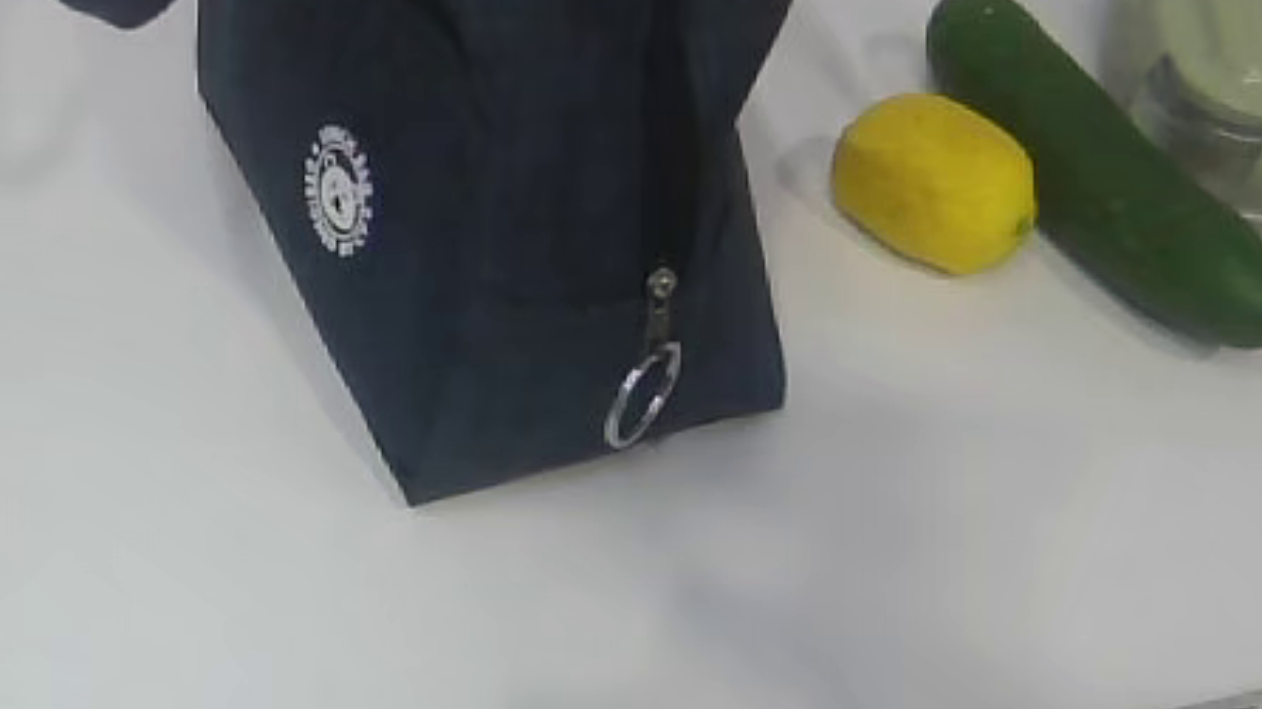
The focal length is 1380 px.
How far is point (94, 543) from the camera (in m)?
0.38
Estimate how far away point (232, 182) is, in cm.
45.2
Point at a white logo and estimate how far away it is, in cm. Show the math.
Pixel: (343, 196)
Edges: (340, 128), (340, 255)
Size in the image = 255 − 128 = 127 px
True size ≈ 3.4 cm
Distance = focal length × true size ÷ size in the image = 1380 × 3.4 ÷ 127 = 36.9 cm
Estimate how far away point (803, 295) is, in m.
0.43
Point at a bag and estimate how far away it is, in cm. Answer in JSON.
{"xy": [472, 108], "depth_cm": 30.8}
